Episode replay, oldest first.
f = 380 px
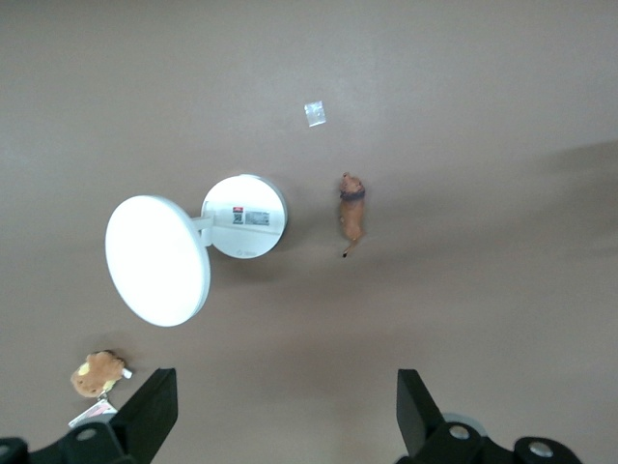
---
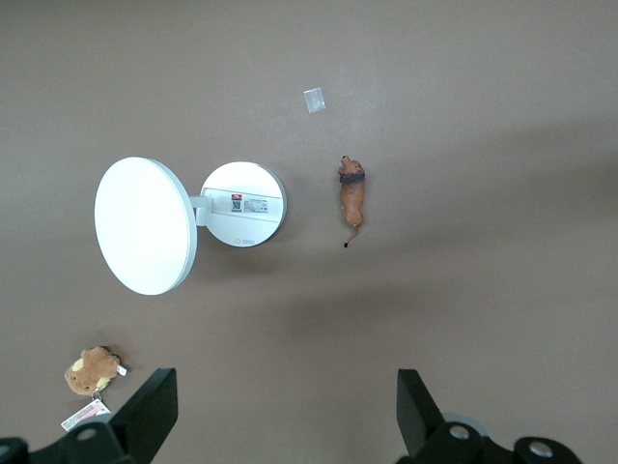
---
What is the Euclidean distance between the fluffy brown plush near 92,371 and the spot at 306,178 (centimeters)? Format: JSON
{"result_cm": 44.7}
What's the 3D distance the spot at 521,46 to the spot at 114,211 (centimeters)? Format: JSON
{"result_cm": 52.9}
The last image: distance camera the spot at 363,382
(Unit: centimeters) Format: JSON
{"result_cm": 58.3}
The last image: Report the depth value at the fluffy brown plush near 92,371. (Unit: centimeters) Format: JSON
{"result_cm": 57.8}
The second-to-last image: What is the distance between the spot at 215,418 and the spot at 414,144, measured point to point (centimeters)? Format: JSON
{"result_cm": 55.3}
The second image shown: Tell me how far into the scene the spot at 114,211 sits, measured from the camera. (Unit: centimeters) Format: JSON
{"result_cm": 32.5}
